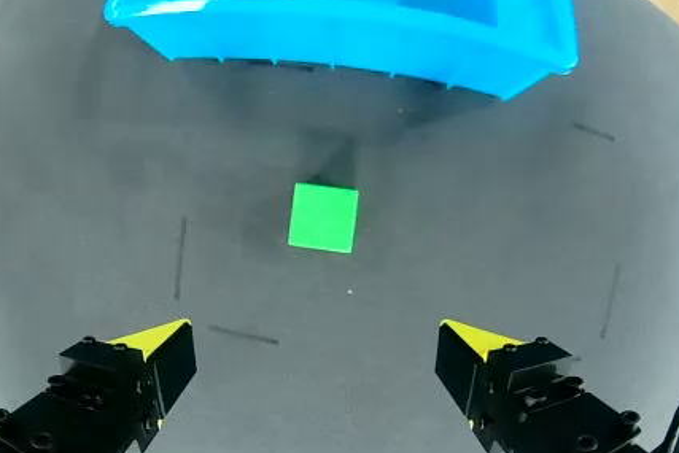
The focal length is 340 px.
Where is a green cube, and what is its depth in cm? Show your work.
Location: (322, 224)
Edges: (292, 214), (355, 222)
Span in pixels = sqrt((355 - 292)^2 + (222 - 214)^2) = 64 px
True span: about 2.9 cm
Depth = focal length * true span / span in pixels = 340 * 2.9 / 64 = 15.4 cm
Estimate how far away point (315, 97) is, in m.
0.18
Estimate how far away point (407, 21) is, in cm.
11.4
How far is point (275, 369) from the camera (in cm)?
18.5
